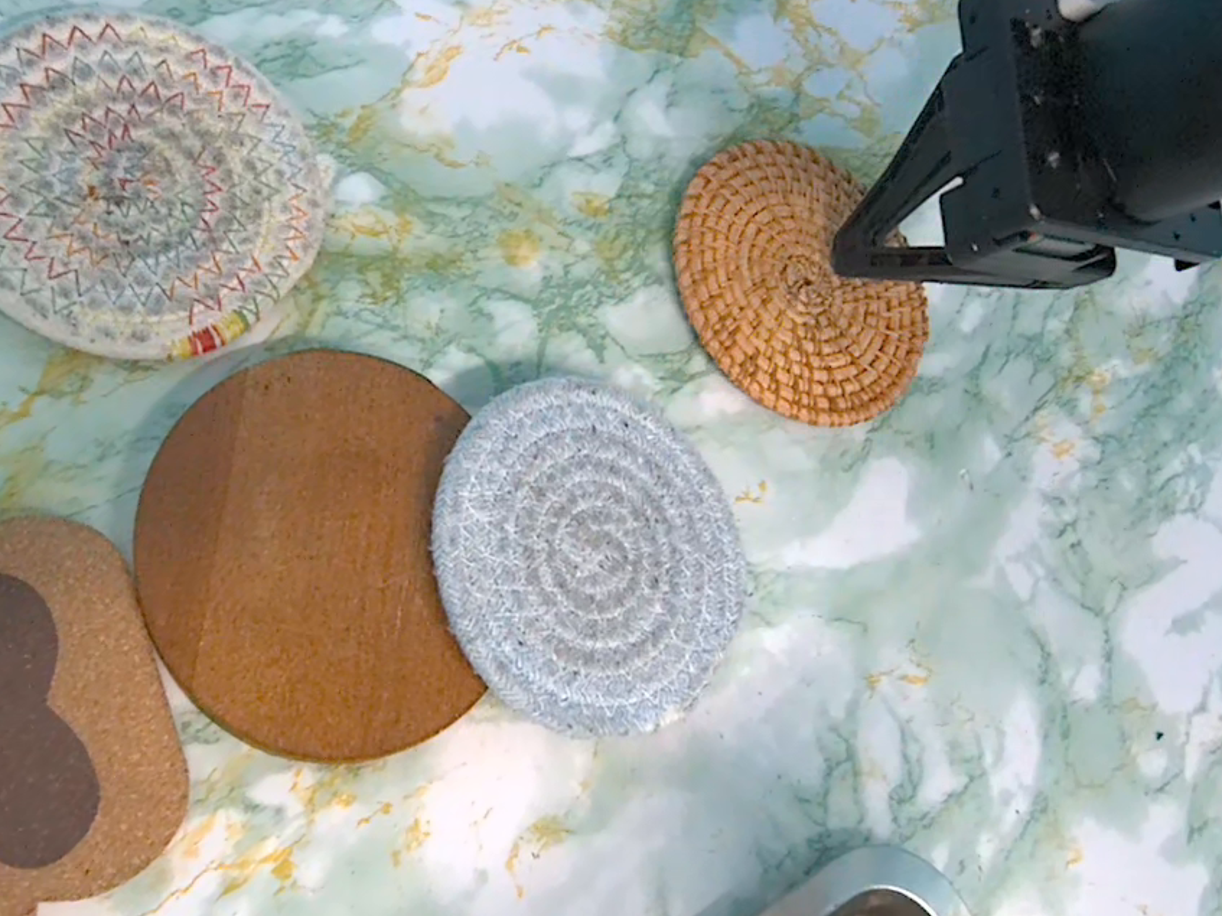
(1) A cursor meant for the cream crocheted round at column 124, row 178 was placed on the rattan round at column 781, row 322 by mistake. Which direction, as seen in this photo, corrects it: right or left?
Solution: left
(2) Scanning the image from left to right, is the grey-blue round at column 593, row 553 passed before the rattan round at column 781, row 322?
Solution: yes
(3) Shove the grey-blue round at column 593, row 553 away from the cream crocheted round at column 124, row 178: does it go left or right in this picture?
Solution: right
(4) If a horizontal line swept down the image from its top edge, which would it touch first, the rattan round at column 781, row 322 or the cream crocheted round at column 124, row 178?
Solution: the cream crocheted round
